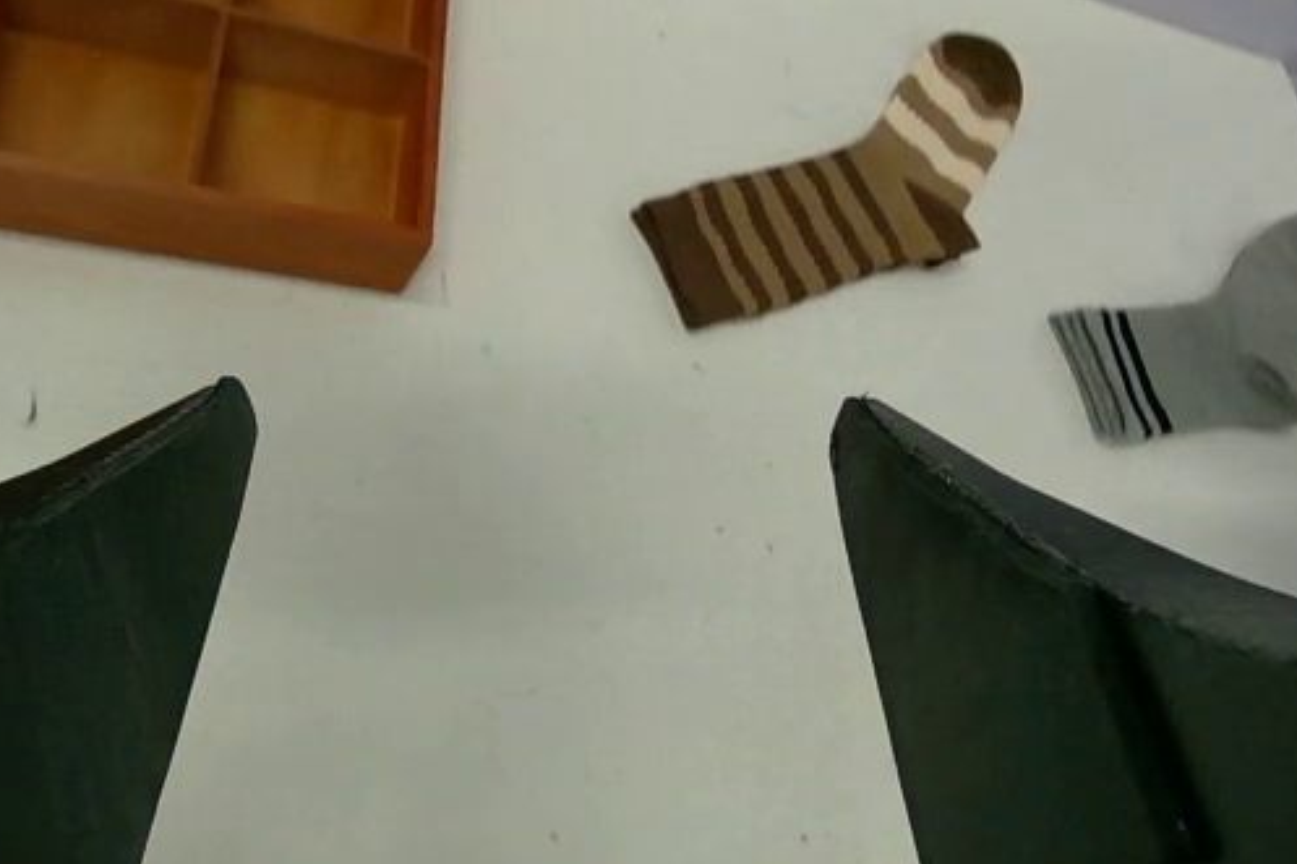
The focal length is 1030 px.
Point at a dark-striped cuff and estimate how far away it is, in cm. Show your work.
Pixel: (1097, 340)
Edge pixels: (1084, 308), (1137, 439)
Size in the image = √((1137 − 1084)² + (439 − 308)²) = 141 px
Actual size ≈ 8.0 cm
Depth = focal length × actual size / size in the image = 1030 × 8.0 / 141 = 58.4 cm
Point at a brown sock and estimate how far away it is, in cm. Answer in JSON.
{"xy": [745, 246], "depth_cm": 51.5}
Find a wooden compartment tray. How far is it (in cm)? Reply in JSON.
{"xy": [118, 1], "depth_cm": 39.9}
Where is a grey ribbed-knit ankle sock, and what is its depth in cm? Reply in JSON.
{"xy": [1206, 364], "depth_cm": 63.2}
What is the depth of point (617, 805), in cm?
38.5
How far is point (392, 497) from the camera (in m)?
0.398
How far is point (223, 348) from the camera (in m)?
0.395
